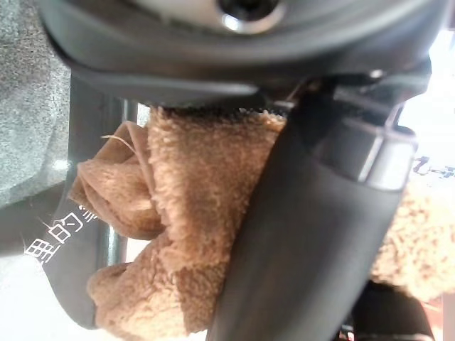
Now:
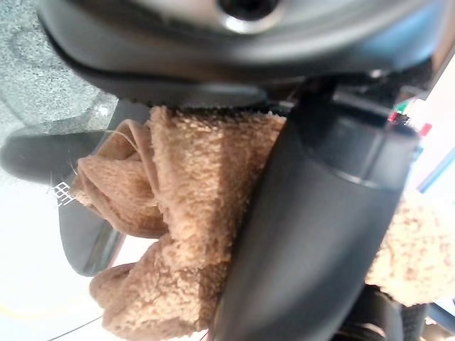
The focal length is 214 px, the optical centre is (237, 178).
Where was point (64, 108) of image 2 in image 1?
[17, 172]
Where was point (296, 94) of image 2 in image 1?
on the gripper
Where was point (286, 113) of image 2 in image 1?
on the gripper
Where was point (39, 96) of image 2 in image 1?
out of view
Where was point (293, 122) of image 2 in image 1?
on the gripper
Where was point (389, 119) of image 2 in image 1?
on the gripper
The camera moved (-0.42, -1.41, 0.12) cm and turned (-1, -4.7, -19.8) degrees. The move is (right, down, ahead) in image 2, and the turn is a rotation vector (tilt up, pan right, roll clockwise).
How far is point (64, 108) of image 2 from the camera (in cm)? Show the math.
Same point in image 1: (17, 172)
Lens distortion: small
Corrected for the turn = (17, 172) rotated by (1, 4.7, 19.8) degrees = (64, 103)
Shift in y = 103 − 108 = -5 px, too small to triangulate
Depth ≈ 47.3 cm
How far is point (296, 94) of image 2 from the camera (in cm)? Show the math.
Same point in image 1: it moves with the camera, so can't triangulate
Depth ≈ 6.3 cm
